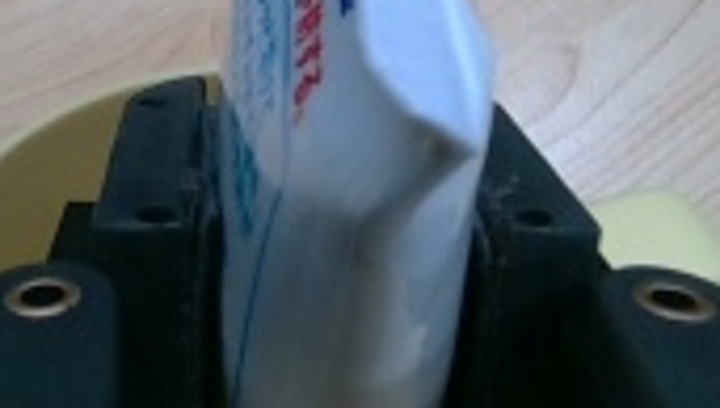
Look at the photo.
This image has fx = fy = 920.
distance from camera to the spot at pixel <692, 182> - 24.9 centimetres
estimated depth of the white tube at <343, 44> - 6.7 centimetres
more remote of the spot at pixel <490, 14> and the spot at pixel <183, 166> - the spot at pixel <490, 14>
closest to lens, the spot at pixel <275, 161> or the spot at pixel <532, 115> - the spot at pixel <275, 161>
